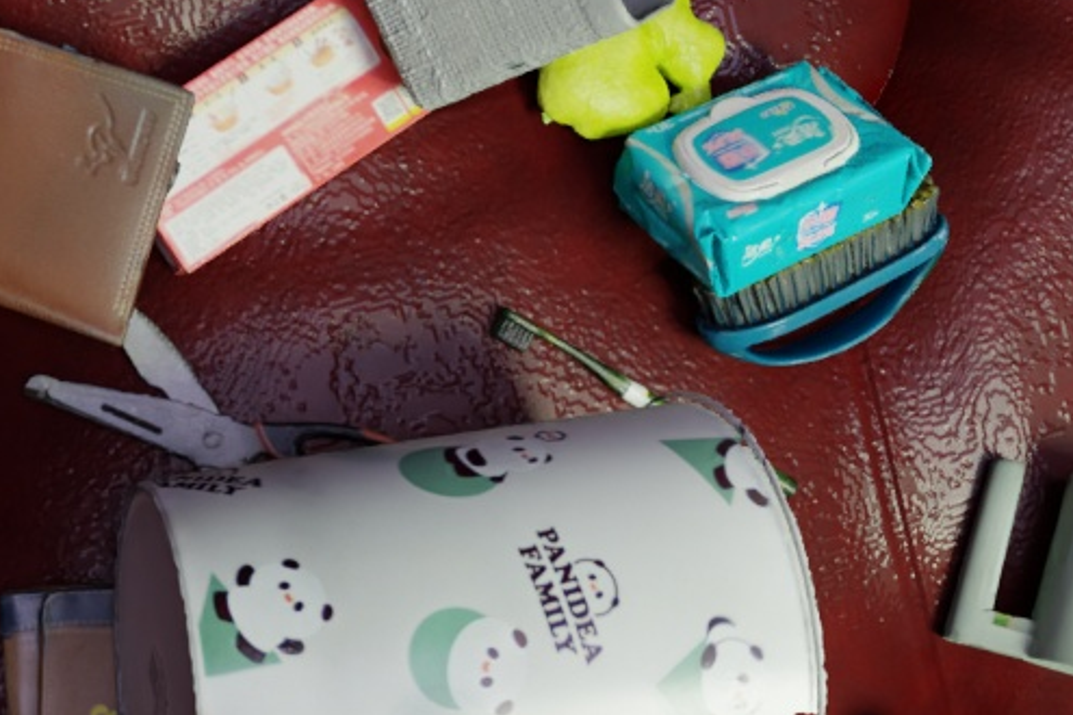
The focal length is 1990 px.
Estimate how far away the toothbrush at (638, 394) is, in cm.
100.8
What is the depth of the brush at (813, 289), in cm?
100.8
